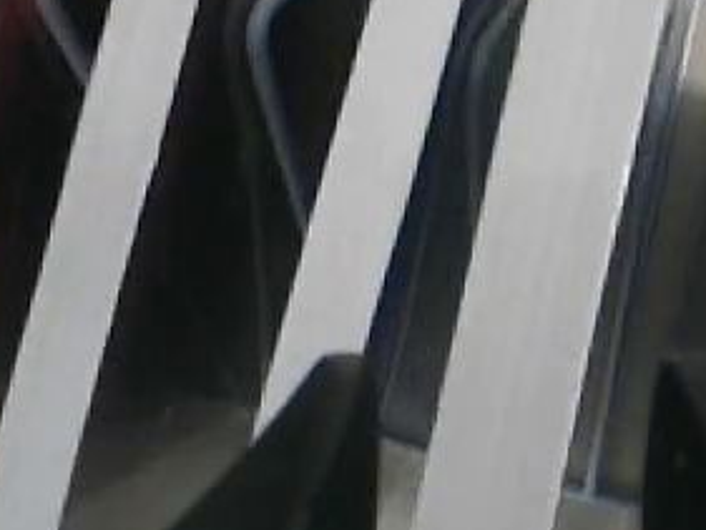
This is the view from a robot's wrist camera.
measured distance the surface at (636, 61) to the surface at (204, 458): 0.123 metres.
the thicker grey-spined book at (591, 66) z-depth: 0.159 metres.
the surface at (636, 61) camera distance: 0.157 metres.
sensor-to-surface at (483, 347) distance: 0.161 metres.
